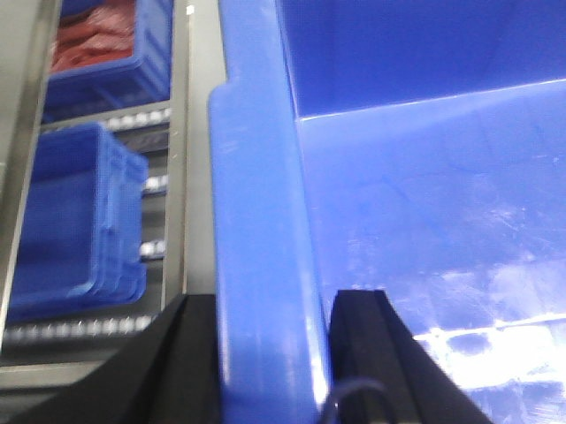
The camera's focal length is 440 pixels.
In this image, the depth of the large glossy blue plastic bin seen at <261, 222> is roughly 109 mm.
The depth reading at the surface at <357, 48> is 254 mm.
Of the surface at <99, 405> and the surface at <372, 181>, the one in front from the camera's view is the surface at <99, 405>.
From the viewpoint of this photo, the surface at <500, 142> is 292 mm away.
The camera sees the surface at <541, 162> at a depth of 285 mm.
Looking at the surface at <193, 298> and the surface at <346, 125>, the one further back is the surface at <346, 125>.
